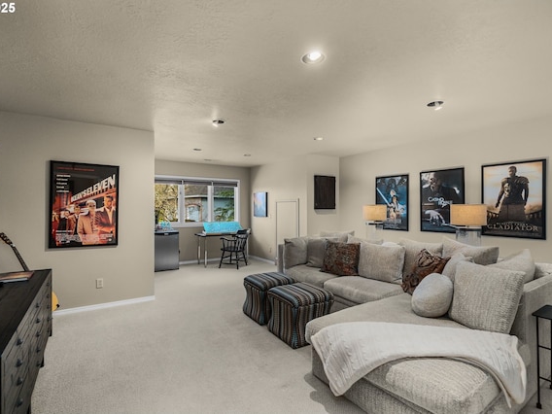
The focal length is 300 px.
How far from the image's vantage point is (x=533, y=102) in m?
3.18

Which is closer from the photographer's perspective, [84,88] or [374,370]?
[374,370]

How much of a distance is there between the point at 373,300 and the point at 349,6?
8.42 feet

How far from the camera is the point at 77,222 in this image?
394cm

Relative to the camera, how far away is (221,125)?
4.14m

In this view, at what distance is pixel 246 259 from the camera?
290 inches

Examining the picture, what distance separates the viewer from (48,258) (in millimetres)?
3790

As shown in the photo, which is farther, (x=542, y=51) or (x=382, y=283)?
(x=382, y=283)

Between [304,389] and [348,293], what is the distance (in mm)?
1282

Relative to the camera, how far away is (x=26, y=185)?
3.68 meters

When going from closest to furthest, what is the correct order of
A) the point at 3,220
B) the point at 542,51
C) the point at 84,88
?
the point at 542,51, the point at 84,88, the point at 3,220

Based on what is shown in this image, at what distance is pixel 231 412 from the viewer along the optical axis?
6.60ft

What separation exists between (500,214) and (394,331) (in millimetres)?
3182

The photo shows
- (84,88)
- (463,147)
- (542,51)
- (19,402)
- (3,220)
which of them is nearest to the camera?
(19,402)

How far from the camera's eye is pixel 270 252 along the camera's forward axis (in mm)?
7496

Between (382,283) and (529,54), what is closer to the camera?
(529,54)

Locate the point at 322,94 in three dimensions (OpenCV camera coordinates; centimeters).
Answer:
(47, -114, 301)

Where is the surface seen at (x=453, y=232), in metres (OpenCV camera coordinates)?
(2.76, 0.40, 4.60)

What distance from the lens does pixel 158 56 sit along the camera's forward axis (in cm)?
227

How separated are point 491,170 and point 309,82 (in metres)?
3.14

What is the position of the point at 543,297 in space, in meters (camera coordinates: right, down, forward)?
(2.00, 0.68, 2.19)

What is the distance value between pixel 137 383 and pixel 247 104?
2795 mm

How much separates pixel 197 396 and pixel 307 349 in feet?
3.78
